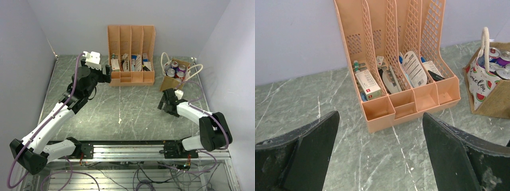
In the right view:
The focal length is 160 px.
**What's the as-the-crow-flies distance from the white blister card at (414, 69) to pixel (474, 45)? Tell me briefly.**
~39.6 cm

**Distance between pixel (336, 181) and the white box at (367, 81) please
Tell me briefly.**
That's roughly 32.0 cm.

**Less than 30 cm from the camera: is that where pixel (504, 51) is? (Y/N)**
N

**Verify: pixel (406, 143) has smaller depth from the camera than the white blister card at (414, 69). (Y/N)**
Y

